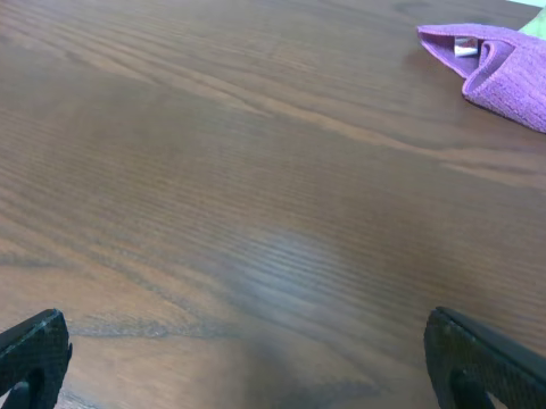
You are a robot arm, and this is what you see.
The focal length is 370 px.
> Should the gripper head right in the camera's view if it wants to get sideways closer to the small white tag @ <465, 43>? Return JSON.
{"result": "yes"}
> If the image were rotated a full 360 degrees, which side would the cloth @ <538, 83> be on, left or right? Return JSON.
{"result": "right"}
